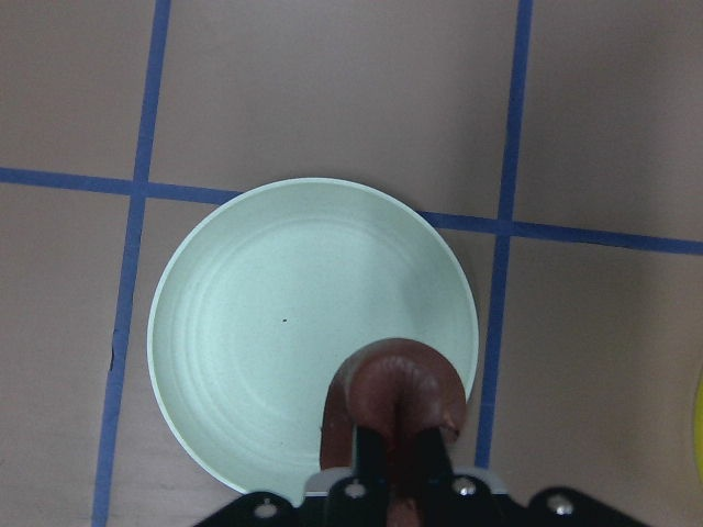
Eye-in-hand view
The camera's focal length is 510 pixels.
Need the farther of the bun near (x=401, y=390) and the plate near (x=275, y=328) from the camera. Return JSON.
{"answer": "plate"}
At what distance from the camera does the surface at (x=293, y=418) appear in cm? Return JSON.
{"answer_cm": 32.7}
i need the depth for the surface at (x=361, y=291)
[cm] Return JSON.
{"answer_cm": 33.1}
Please tell me the depth of the surface at (x=398, y=234) as seen from the camera. [cm] Return JSON.
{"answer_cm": 32.5}
How far is the surface at (x=174, y=385) from me, looking through this camera in cm? Return JSON.
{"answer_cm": 31.1}
In this picture, how far from the camera is the surface at (x=422, y=284) in cm? Return JSON.
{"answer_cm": 33.0}
depth from camera for the surface at (x=524, y=177)
[cm] Return JSON.
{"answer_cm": 34.0}
